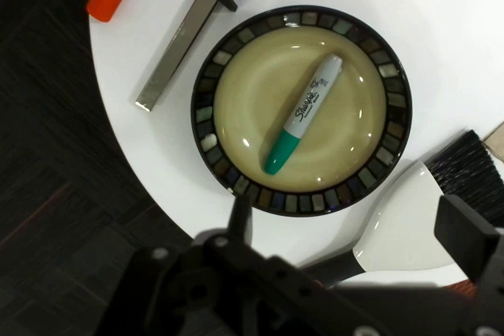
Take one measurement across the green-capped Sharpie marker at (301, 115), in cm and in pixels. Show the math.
Real size ≈ 13.6 cm
Edge pixels: (268, 173), (337, 56)
Apparent size = √((337 − 268)² + (173 − 56)²) = 136 px
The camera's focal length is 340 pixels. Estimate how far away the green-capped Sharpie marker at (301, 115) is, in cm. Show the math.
Depth = focal length × real size ÷ apparent size = 340 × 13.6 ÷ 136 = 34.0 cm
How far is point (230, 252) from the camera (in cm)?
10.8
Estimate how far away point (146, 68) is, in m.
0.346
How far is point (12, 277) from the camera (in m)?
1.370
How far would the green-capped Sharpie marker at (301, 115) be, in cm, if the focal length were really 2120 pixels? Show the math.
Depth = focal length × real size ÷ apparent size = 2120 × 13.6 ÷ 136 = 212.0 cm
